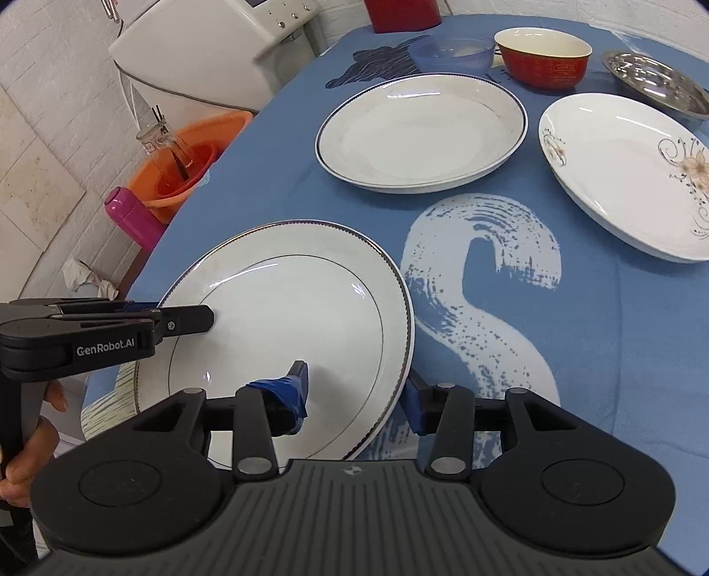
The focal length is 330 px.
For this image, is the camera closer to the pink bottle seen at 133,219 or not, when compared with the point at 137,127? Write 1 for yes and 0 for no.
1
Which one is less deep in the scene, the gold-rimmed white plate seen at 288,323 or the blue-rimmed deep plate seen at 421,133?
The gold-rimmed white plate
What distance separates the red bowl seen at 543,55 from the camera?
212mm
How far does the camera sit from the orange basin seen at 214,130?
681mm
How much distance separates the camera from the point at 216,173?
362mm
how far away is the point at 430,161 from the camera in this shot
243mm
